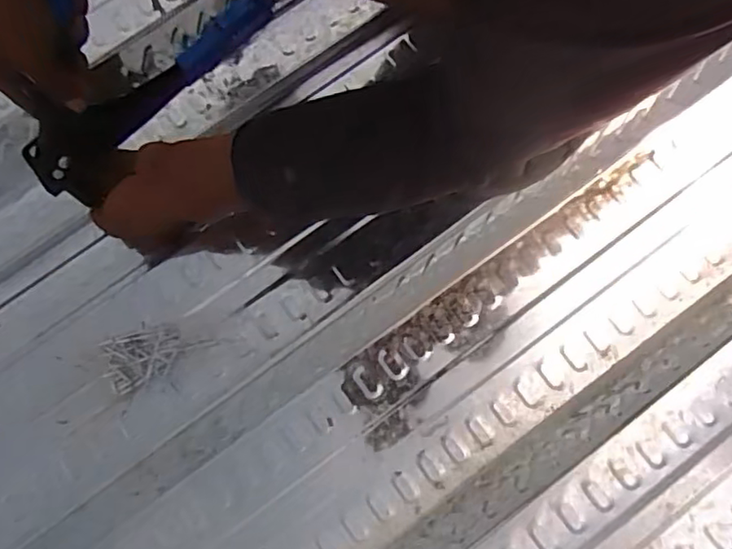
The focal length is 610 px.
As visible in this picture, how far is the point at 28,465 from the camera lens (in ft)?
1.621

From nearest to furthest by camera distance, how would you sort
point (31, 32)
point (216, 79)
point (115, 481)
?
point (31, 32), point (115, 481), point (216, 79)

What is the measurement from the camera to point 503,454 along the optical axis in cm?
51.6

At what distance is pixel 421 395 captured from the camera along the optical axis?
538mm

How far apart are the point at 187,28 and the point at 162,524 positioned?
45.5 cm

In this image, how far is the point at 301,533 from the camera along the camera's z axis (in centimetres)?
51.3

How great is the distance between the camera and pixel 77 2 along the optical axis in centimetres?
43.0

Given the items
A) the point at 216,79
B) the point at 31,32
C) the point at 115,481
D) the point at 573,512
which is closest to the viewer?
the point at 31,32

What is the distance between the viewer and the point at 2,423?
1.646 ft

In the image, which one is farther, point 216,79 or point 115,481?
point 216,79

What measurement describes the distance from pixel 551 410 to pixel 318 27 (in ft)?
1.437

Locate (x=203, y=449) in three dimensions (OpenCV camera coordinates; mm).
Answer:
(-134, 146, 517)

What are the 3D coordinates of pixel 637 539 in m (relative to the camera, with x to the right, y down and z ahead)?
(0.204, 0.199, 0.453)

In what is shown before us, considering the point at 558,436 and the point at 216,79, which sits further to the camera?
the point at 216,79

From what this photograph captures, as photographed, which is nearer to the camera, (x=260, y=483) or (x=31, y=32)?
(x=31, y=32)

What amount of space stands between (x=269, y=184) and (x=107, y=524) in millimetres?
308

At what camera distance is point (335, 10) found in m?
0.631

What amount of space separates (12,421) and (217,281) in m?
0.195

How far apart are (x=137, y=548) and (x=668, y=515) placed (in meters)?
0.426

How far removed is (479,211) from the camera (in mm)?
529

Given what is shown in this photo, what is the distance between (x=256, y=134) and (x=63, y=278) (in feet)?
0.829

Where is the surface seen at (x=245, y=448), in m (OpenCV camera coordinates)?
(-0.102, 0.148, 0.525)

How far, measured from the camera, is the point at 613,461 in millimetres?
463
